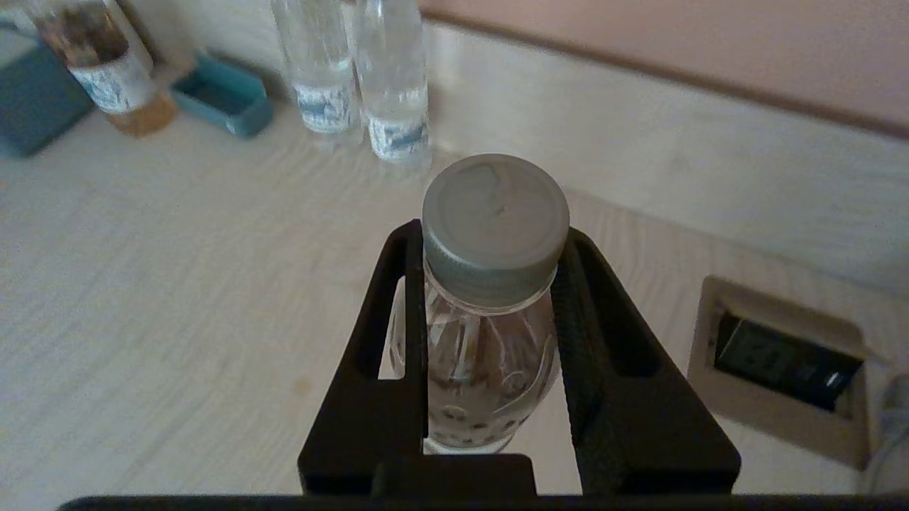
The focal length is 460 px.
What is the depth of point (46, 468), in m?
0.342
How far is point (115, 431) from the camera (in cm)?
35.6
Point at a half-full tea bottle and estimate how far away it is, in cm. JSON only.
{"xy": [493, 203], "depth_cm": 11.4}
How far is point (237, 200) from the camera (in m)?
0.485
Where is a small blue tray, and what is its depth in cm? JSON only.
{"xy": [219, 93], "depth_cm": 55.6}
